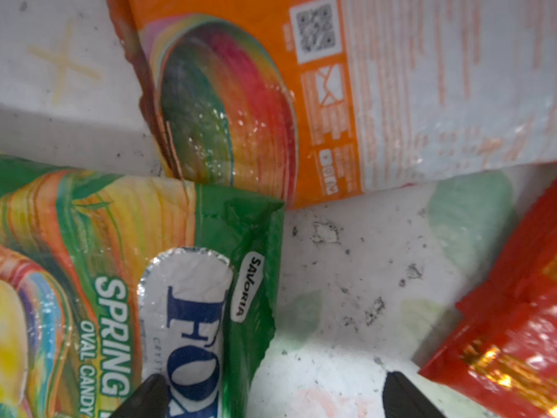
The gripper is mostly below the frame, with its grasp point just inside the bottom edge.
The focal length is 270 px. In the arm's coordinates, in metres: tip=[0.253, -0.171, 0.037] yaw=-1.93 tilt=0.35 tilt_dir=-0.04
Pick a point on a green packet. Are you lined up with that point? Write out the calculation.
Green packet: at (31, 242)
Going straight down, the gripper lands at: (281, 350)
Gap right in the image ≈ -0.078 m
Gap up in the image ≈ 0.049 m
Image right, in the arm's axes = (cos(yaw), sin(yaw)) = (cos(-1.93), sin(-1.93)) = (-0.352, -0.936)
Image up, in the arm's axes = (-sin(yaw), cos(yaw)) = (0.936, -0.352)
Move = gap right * image right + gap up * image up = -0.078 * (-0.352, -0.936) + 0.049 * (0.936, -0.352) = (0.073, 0.056) m
Target = tip + move = (0.253, -0.171) + (0.073, 0.056) = (0.326, -0.115) m
Length of the move = sqrt(0.073^2 + 0.056^2) = 0.092 m
Lined up (within 0.02 m)? 0.092 >= 0.02, so no
